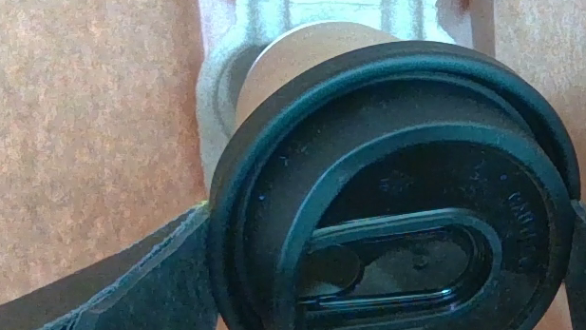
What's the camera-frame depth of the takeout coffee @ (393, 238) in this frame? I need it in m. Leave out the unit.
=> 0.122
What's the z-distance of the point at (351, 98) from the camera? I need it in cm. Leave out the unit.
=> 11.9
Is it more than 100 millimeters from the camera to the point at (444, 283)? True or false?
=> True
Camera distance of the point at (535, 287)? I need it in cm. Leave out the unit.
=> 12.8
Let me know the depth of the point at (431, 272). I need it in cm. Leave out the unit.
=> 12.7
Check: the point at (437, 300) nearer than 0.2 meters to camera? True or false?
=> True
